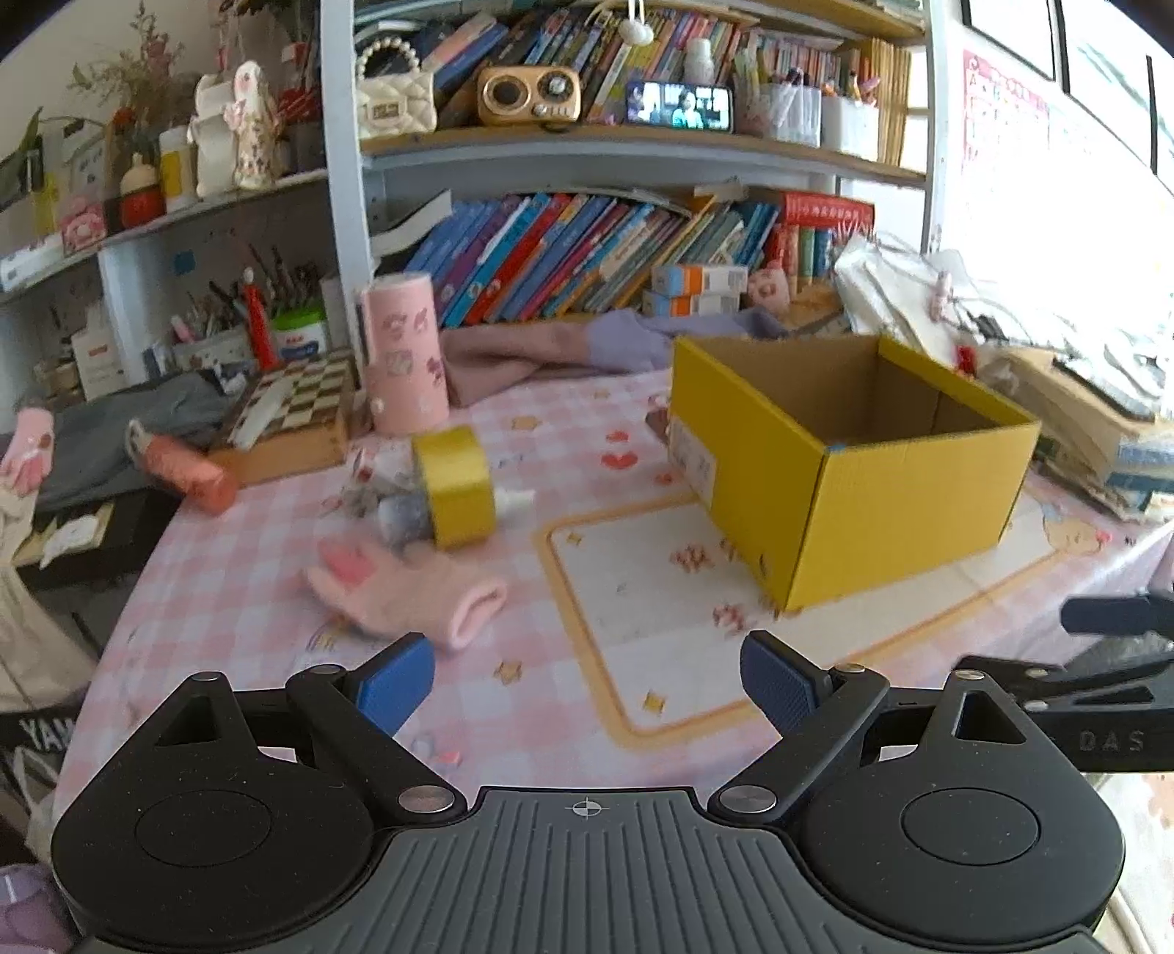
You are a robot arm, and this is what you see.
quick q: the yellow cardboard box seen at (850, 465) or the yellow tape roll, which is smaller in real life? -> the yellow tape roll
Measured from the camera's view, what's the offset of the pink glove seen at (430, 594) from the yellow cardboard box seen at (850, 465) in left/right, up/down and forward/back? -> 0.24m to the left, then 0.08m down, then 0.06m forward
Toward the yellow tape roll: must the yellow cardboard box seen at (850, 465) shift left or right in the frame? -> left
